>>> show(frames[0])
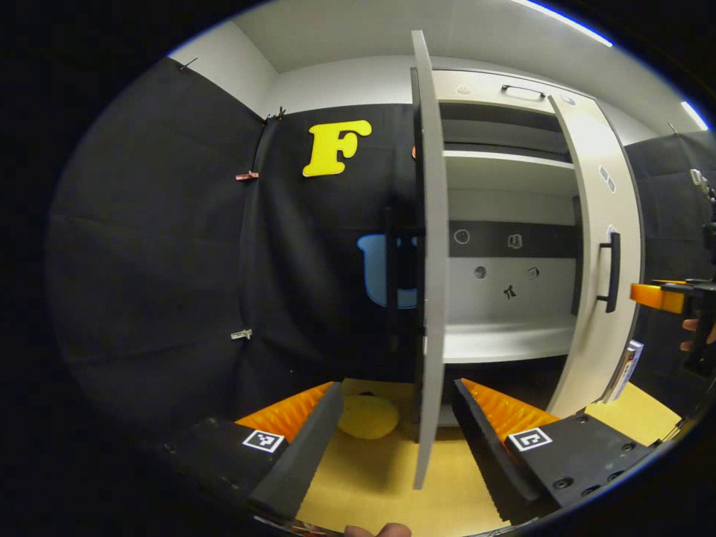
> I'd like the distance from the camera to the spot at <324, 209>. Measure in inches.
Close to 33.5 in.
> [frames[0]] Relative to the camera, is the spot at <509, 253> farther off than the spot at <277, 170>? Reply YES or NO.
NO
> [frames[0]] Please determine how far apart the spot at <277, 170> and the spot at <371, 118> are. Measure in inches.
Straight line: 17.9 in.
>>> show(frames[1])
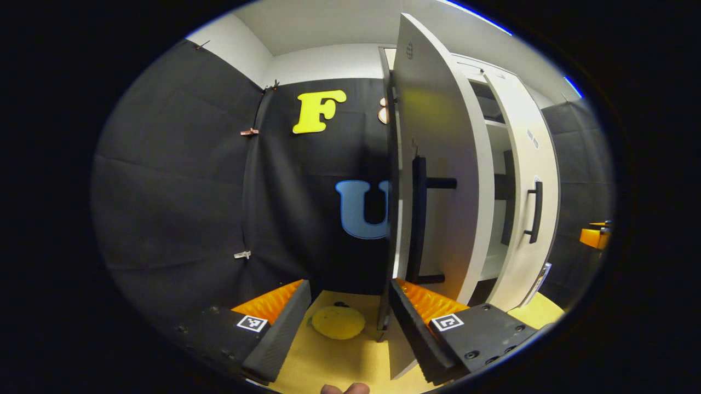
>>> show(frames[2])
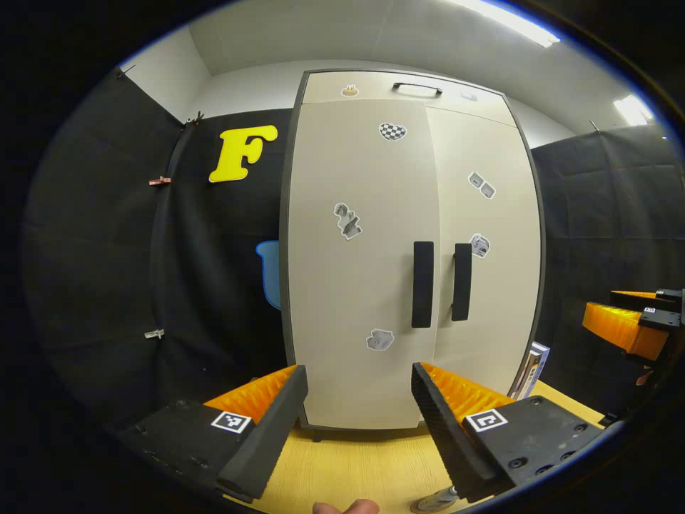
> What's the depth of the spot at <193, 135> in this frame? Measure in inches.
Approximately 31.9 in.
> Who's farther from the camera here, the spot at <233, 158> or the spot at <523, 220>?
The spot at <233, 158> is the farther one.
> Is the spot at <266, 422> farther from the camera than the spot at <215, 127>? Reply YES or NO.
NO
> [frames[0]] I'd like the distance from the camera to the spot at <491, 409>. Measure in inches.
Maybe 3.4 in.
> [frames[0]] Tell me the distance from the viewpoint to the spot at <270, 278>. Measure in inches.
Roughly 36.0 in from the viewpoint.
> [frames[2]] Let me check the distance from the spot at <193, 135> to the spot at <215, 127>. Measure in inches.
Roughly 5.0 in.
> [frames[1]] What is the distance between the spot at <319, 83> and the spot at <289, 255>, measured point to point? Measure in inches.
Around 45.9 in.
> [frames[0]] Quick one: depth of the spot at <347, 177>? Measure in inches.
Its depth is about 32.5 in.
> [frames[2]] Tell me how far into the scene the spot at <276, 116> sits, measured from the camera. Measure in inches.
Somewhere near 34.5 in.
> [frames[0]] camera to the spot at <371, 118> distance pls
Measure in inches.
Roughly 31.2 in from the viewpoint.
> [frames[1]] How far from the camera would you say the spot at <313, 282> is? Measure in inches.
Estimated at 33.1 in.
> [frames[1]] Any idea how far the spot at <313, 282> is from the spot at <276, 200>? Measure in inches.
roughly 21.0 in
